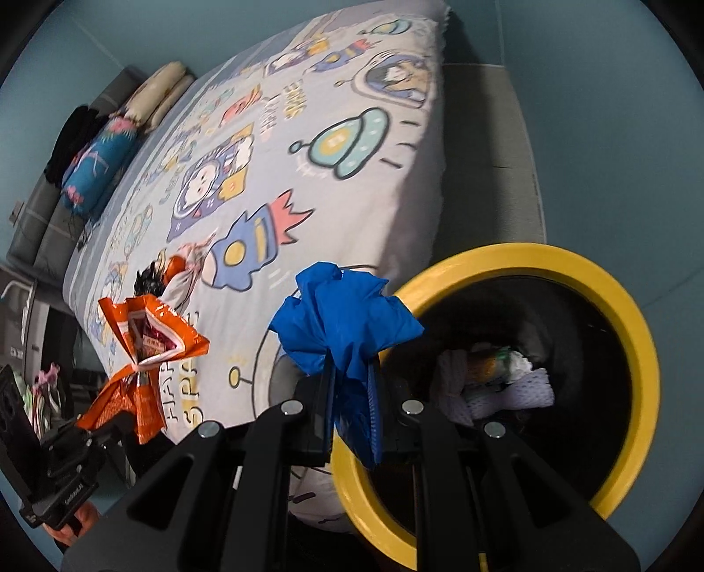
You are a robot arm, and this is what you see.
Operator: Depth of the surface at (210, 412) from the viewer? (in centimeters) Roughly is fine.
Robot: The depth is 30 centimeters.
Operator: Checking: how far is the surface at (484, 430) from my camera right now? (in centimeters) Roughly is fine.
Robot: I'd estimate 6 centimeters.
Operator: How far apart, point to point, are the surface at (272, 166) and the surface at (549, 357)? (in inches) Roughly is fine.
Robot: It's about 20 inches.
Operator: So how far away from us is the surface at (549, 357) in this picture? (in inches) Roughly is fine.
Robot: Around 11 inches.
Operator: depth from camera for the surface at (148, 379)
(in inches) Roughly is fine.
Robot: Maybe 6 inches.
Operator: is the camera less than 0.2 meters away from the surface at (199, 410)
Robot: no
